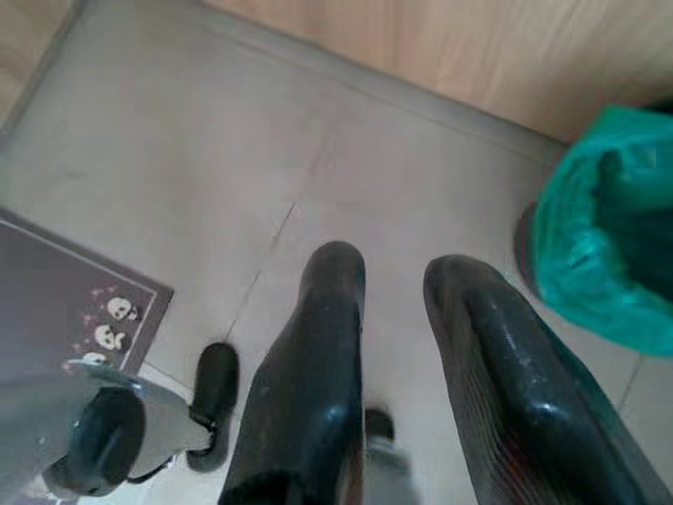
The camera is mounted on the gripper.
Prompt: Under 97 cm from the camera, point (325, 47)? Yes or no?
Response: yes

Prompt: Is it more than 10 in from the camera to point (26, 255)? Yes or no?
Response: yes

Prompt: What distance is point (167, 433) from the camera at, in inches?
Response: That's 17.2 in.

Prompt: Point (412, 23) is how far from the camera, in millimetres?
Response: Maybe 563 mm.

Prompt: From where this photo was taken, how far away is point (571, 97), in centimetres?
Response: 54.9 cm or so.

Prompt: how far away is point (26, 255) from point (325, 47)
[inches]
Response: Looks like 24.8 in.

